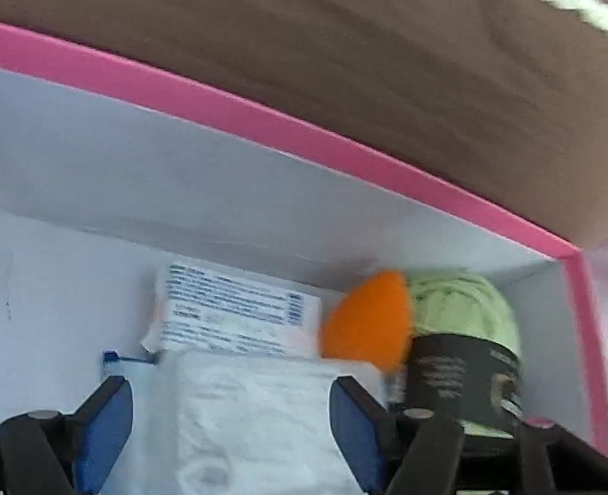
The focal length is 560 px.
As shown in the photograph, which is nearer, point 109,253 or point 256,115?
point 256,115

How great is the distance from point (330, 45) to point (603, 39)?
111mm

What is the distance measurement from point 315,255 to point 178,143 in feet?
0.310

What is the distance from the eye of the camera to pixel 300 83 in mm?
177

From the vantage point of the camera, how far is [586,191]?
25.0 centimetres

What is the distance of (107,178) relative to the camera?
19.4 centimetres

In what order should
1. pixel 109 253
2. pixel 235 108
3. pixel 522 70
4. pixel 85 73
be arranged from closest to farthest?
pixel 85 73
pixel 235 108
pixel 522 70
pixel 109 253

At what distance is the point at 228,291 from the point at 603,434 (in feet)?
0.633

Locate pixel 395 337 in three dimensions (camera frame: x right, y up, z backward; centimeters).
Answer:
(4.2, -4.0, -24.5)

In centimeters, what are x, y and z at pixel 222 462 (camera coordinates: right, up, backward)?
(-2.7, -7.5, -18.2)

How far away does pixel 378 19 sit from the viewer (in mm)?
168

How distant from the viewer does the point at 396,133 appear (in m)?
0.199

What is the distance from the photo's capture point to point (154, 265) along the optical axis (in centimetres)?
23.9

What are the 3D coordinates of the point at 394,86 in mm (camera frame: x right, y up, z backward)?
(32, 55, -185)

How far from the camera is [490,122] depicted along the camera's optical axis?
20.4cm

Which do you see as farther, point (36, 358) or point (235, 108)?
point (36, 358)

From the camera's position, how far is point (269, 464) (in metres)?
0.191

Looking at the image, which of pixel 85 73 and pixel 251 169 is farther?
pixel 251 169

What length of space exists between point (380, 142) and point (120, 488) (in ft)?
0.528

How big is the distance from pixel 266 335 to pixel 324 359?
0.029 meters

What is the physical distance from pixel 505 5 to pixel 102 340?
0.201 metres

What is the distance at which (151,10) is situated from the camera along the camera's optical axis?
149 mm

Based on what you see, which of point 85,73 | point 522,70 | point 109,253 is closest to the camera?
point 85,73
